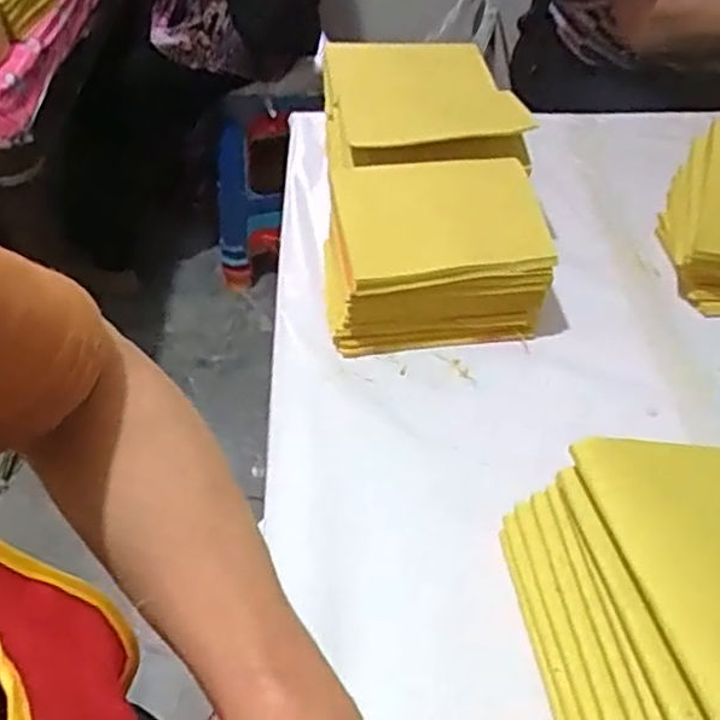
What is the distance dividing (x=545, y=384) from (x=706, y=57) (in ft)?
2.215

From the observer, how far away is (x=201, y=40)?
1.668 metres

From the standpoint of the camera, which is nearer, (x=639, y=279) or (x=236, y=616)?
(x=236, y=616)

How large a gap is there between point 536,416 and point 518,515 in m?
0.116

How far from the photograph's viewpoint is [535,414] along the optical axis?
23.23 inches

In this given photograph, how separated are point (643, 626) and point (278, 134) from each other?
1637mm

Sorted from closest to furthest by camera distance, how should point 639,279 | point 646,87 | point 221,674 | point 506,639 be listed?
1. point 221,674
2. point 506,639
3. point 639,279
4. point 646,87

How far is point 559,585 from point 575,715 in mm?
68

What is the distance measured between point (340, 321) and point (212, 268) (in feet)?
5.232

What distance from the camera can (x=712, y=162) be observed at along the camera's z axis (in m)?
0.660

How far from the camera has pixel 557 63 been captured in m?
1.242

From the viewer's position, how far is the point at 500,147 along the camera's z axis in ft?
2.177

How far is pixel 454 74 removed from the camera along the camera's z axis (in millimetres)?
778

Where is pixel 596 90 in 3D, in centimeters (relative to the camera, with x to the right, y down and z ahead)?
(34.0, -38.9, 113.5)

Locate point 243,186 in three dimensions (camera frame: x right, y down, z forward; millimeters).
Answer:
(-303, -451, 2055)

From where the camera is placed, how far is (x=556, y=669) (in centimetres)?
43.1

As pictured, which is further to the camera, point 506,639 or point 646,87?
point 646,87

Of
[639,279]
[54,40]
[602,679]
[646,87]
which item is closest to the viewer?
[602,679]

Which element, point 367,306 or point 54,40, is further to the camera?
point 54,40

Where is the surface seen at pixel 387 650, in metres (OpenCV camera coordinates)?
(0.020, 0.210, 0.573)

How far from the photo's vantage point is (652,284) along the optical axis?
0.701 metres

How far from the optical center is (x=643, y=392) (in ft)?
1.931

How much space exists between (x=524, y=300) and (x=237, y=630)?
0.404 meters
